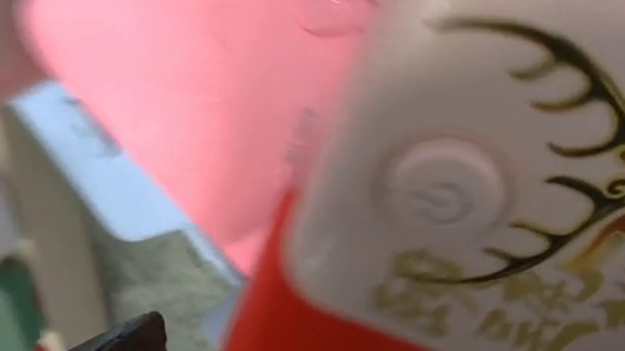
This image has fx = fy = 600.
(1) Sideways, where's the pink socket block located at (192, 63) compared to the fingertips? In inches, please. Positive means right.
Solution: -1.1
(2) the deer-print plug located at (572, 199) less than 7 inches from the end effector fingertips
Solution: yes
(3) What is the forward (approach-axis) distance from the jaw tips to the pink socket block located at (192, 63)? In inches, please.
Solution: 1.2
